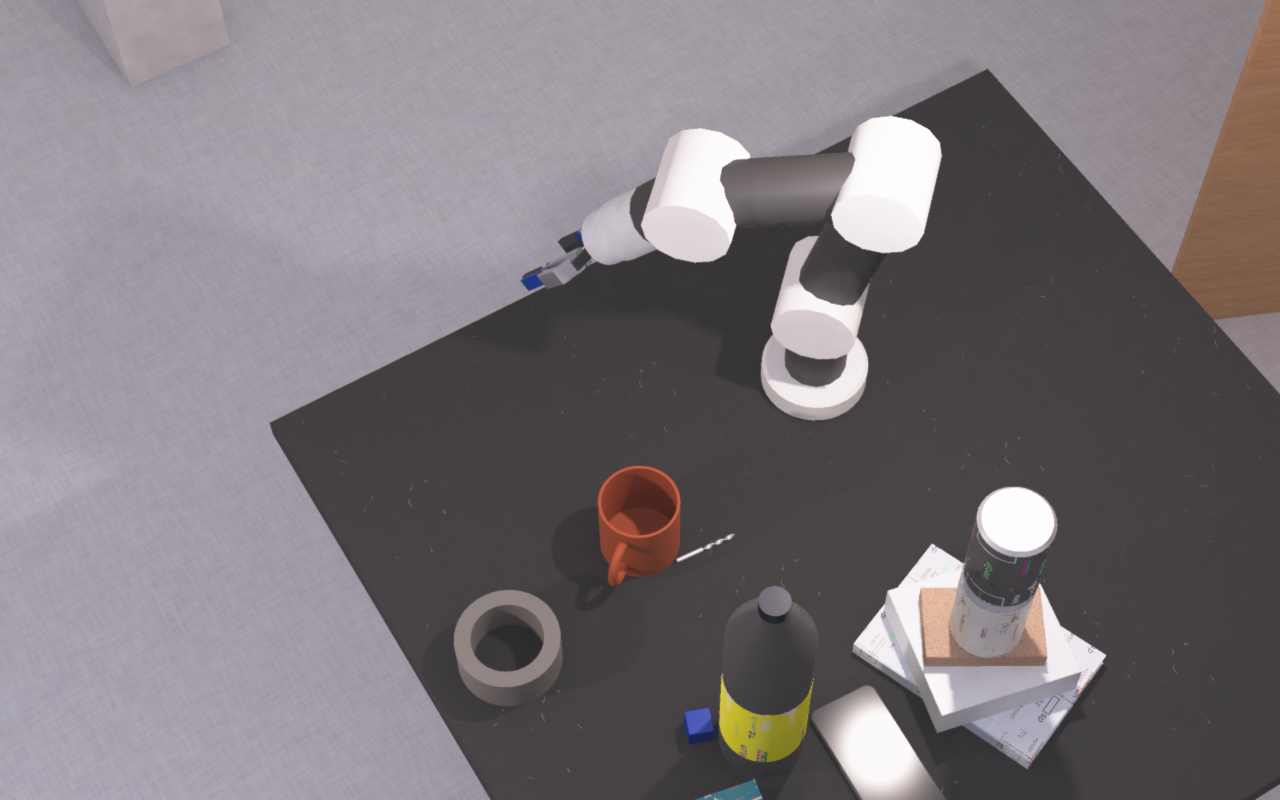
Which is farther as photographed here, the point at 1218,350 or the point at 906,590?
the point at 1218,350

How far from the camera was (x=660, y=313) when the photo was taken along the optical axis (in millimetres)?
2470

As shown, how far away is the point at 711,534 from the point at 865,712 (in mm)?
262

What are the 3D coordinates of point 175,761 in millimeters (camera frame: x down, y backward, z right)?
(496, -2941, -638)

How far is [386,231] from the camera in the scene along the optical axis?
11.194 ft

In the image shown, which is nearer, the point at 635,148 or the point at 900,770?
the point at 900,770

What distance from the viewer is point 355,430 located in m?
2.39

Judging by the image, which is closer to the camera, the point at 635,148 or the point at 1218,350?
the point at 1218,350

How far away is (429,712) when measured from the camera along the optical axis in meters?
2.98

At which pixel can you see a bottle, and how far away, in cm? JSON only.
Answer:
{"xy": [766, 683], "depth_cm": 197.7}

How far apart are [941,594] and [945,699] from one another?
10.8 centimetres

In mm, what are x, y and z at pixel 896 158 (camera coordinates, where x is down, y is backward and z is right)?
(-232, -2061, 247)

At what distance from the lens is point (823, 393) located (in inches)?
93.30

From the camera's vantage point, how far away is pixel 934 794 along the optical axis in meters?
2.15

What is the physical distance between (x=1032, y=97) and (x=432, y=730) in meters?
1.46

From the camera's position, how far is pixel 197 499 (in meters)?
3.16

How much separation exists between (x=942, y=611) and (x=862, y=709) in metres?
0.13

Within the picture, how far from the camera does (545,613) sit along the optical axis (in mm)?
2216
